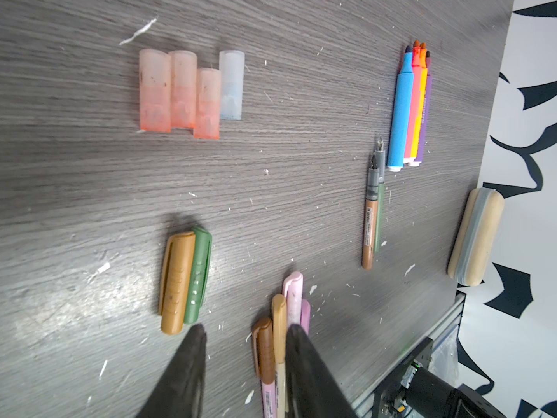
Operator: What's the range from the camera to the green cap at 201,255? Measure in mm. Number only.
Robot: 161
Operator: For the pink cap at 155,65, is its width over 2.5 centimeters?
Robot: No.
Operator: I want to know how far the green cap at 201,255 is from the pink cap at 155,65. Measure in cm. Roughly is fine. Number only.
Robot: 10
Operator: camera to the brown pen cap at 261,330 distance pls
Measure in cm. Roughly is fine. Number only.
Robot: 21
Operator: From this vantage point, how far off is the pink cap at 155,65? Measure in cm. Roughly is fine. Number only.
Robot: 13
